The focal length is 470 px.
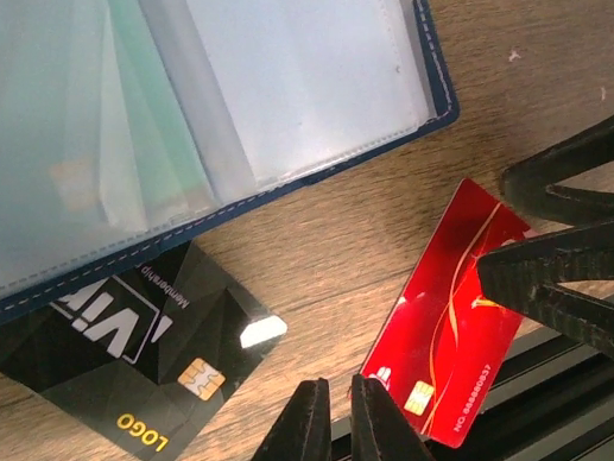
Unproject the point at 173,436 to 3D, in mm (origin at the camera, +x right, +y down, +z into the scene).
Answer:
(-37, 58, 132)

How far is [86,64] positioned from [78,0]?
0.043 feet

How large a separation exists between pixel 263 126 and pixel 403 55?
48mm

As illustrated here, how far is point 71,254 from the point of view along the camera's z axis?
0.352ft

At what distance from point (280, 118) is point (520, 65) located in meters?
0.098

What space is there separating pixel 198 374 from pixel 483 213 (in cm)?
10.8

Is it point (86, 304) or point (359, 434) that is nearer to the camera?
point (359, 434)

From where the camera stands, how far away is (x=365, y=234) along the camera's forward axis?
0.147 metres

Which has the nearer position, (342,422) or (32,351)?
(32,351)

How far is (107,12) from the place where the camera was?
0.343ft

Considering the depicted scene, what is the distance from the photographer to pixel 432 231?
0.509 ft

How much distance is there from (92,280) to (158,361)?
0.094 ft

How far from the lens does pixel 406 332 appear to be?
155mm

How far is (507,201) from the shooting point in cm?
16.5

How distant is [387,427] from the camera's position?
0.226 feet

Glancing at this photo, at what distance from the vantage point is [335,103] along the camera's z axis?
0.124 m

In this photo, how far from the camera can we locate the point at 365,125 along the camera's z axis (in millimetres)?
128

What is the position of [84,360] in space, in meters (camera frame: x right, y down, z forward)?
(-0.057, 0.034, 0.123)

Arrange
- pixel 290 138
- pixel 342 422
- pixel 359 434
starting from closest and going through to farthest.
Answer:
1. pixel 359 434
2. pixel 290 138
3. pixel 342 422

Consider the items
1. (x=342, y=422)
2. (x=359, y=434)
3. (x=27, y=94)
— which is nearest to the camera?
(x=359, y=434)

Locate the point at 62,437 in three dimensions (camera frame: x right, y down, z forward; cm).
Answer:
(-6.3, 5.4, 12.3)

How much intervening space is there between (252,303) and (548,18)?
14.6 centimetres
